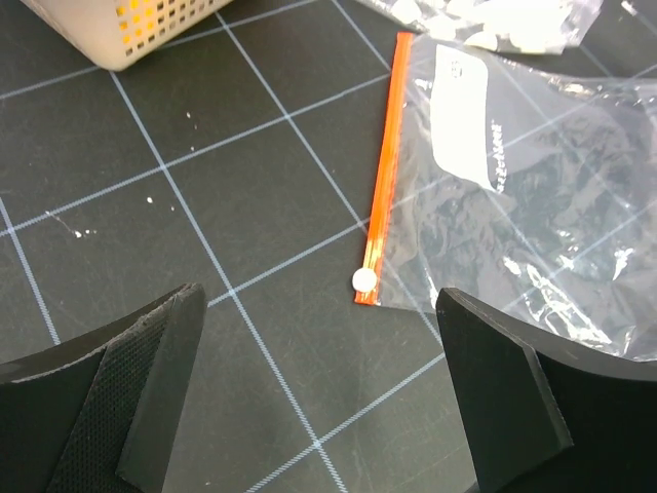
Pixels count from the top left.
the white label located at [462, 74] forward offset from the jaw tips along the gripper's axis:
0.27 metres
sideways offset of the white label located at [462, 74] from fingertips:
right by 0.13 metres
